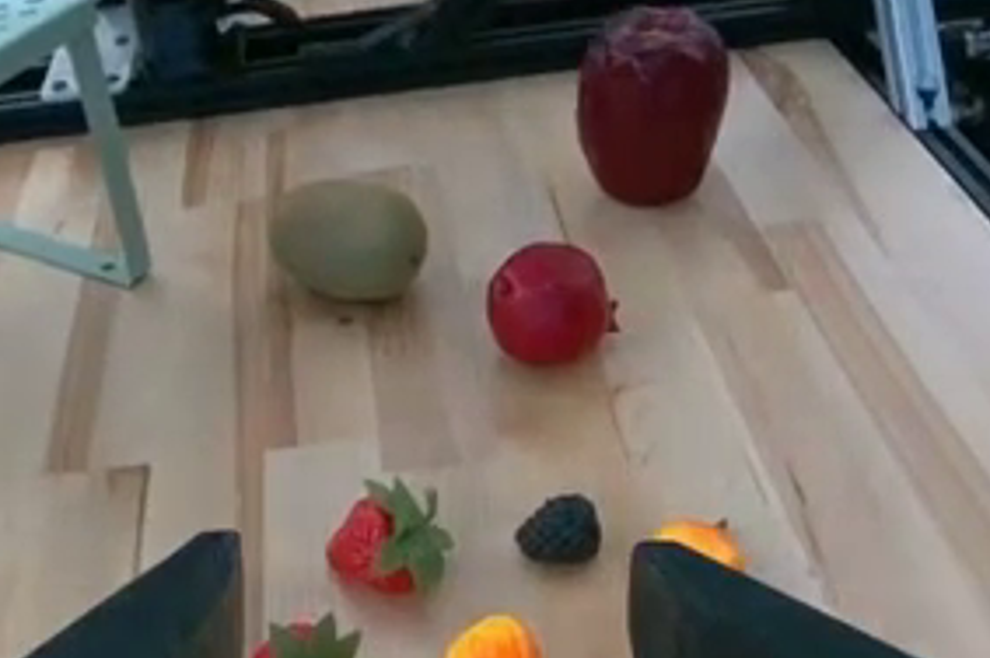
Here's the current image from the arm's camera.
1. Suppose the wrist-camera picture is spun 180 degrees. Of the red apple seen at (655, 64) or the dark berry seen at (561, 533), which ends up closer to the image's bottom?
the red apple
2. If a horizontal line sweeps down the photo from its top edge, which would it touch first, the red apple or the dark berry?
the red apple
